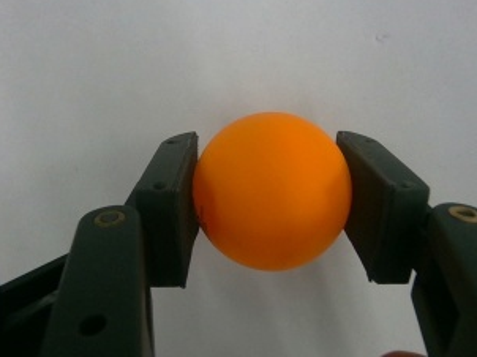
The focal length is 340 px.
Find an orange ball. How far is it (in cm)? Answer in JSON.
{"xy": [272, 187], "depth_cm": 7.7}
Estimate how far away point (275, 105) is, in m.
0.119
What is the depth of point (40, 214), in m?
0.119
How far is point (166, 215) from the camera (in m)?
0.072
